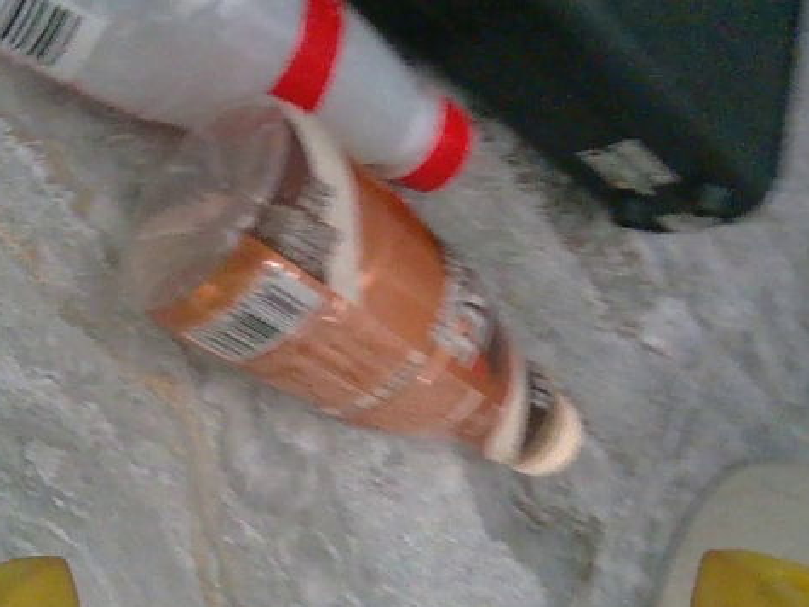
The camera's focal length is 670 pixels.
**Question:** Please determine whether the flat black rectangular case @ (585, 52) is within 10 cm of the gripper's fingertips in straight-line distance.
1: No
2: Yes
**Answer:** 1

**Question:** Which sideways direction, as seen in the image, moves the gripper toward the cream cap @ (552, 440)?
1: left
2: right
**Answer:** 2

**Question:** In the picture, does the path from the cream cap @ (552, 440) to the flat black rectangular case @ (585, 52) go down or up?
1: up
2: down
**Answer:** 1

